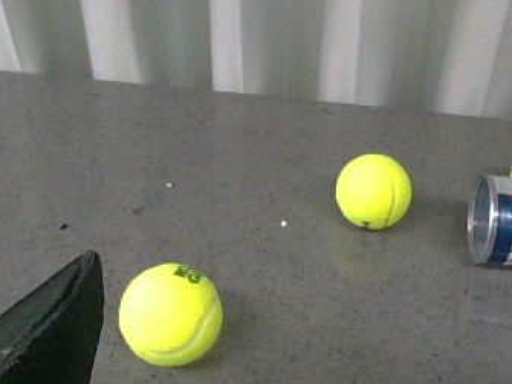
Hit the yellow ball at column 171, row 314 from its left side, as seen in the image: would it move toward the picture's middle? Answer: Yes.
If a crop mistakenly cut the yellow ball out of the photo, which half was removed, left or right? Answer: Left.
